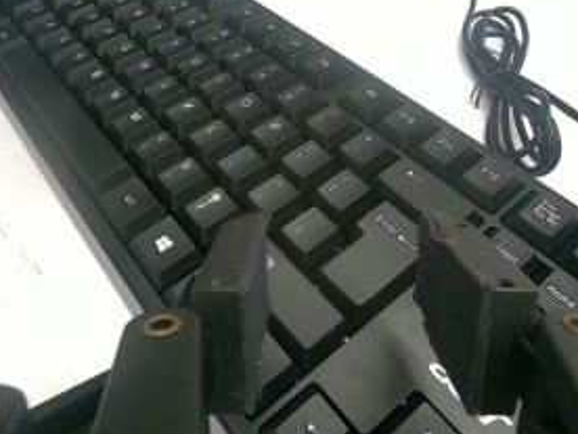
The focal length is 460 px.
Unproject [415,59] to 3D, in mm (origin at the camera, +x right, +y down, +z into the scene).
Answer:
(65, -81, 232)

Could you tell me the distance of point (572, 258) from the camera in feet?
0.43

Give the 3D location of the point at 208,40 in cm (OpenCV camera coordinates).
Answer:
(-3.7, -8.1, 21.0)

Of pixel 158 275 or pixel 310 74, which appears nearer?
pixel 158 275

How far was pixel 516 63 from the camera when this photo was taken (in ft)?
0.69

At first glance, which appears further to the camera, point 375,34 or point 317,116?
point 375,34

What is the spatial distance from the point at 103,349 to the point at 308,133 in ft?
0.34

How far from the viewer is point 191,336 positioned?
6.7cm

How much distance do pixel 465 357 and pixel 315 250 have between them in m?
0.07

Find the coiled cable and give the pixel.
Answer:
[509, 89]

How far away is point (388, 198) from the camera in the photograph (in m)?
0.15

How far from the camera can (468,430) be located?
0.361 ft

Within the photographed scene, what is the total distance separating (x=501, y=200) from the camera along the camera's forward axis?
0.15 metres

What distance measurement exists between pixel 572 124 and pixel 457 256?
16.0cm

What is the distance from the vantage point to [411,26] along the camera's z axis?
9.91 inches

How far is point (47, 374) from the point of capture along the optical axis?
0.464 ft

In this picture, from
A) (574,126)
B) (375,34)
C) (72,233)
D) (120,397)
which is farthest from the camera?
(375,34)

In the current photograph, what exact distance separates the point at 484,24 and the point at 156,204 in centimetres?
19.1
